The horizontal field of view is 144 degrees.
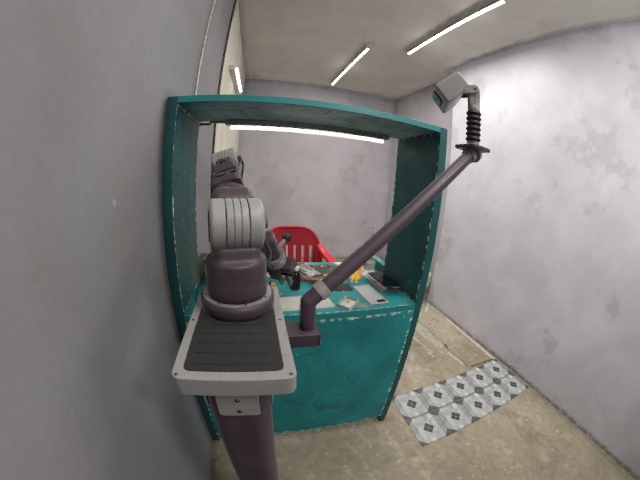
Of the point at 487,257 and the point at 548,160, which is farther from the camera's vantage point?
the point at 487,257

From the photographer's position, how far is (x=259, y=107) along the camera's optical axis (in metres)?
0.67

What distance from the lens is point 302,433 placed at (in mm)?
1023

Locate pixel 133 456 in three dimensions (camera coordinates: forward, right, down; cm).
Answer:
(26.8, -36.2, 42.0)

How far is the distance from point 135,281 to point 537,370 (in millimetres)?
2206

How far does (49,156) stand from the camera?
0.17 metres

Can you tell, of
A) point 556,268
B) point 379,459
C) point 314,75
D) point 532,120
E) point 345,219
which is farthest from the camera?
point 345,219

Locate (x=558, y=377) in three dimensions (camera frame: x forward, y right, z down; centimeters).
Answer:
(96.6, 156.6, 90.3)

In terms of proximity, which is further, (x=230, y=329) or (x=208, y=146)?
(x=208, y=146)

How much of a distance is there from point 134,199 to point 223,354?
0.40 m

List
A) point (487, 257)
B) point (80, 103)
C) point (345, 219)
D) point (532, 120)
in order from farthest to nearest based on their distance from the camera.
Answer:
point (345, 219) → point (487, 257) → point (532, 120) → point (80, 103)

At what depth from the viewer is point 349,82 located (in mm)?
2888

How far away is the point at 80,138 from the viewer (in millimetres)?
233

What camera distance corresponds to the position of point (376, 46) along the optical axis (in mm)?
1835

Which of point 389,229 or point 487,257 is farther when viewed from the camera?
point 487,257

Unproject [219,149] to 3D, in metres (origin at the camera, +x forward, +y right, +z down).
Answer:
(1.593, -0.695, -0.625)

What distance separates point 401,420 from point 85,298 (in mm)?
1473

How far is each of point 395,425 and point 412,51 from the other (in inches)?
109.11

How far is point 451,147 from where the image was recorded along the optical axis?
7.017ft

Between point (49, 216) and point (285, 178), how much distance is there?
10.626ft

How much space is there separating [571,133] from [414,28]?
1382 mm

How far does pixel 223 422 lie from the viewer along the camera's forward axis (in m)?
0.28

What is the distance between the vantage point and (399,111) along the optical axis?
3276mm
